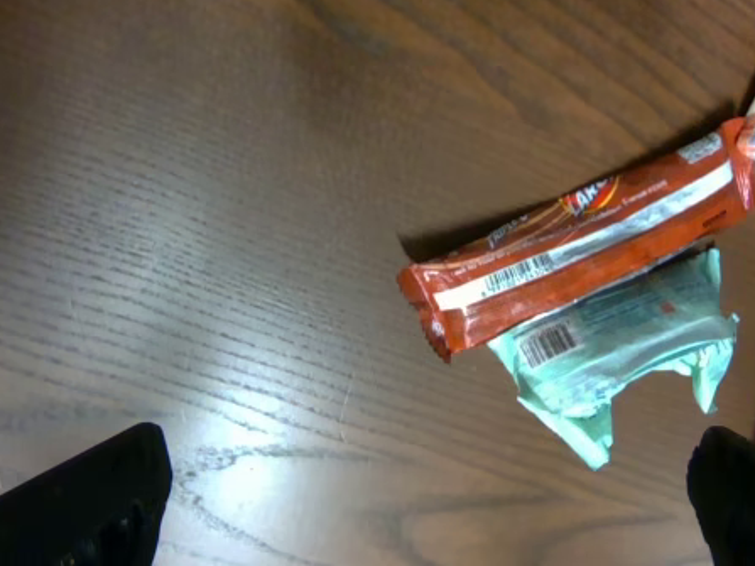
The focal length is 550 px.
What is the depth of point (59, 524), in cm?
7.1
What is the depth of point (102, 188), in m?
0.21
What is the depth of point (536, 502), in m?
0.32
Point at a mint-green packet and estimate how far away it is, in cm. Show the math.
Pixel: (649, 326)
Edge pixels: (530, 410), (722, 314)
Span in the image = √((722 - 530)² + (410 - 314)²) = 215 px
Physical span ≈ 9.7 cm
Distance from the camera = focal length · physical span / span in the image = 550 · 9.7 / 215 = 24.8 cm
